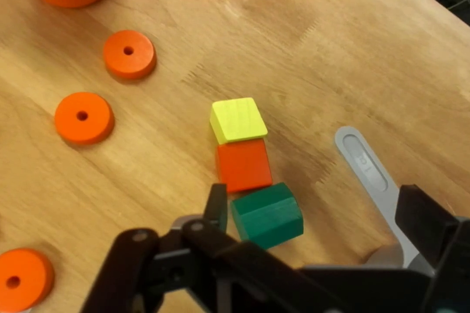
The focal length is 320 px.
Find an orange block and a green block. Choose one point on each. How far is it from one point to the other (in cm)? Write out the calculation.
Orange block: at (242, 157), depth ≈ 21.2 cm
Green block: at (266, 211), depth ≈ 19.9 cm
Difference across the image ≈ 3.8 cm
Depth difference = 21.2 − 19.9 = 1.3 cm
Total distance = √(difference across the image² + depth difference²) = √(3.8² + 1.3²) = 4.0 cm
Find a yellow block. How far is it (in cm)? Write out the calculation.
Location: (236, 120)
Edge pixels: (234, 99), (241, 140)
Apparent size = √((241 − 234)² + (140 − 99)²) = 42 px
Actual size ≈ 2.9 cm
Distance = focal length × actual size / apparent size = 320 × 2.9 / 42 = 22.1 cm
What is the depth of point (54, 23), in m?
0.24
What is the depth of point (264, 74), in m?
0.26
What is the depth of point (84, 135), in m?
0.22
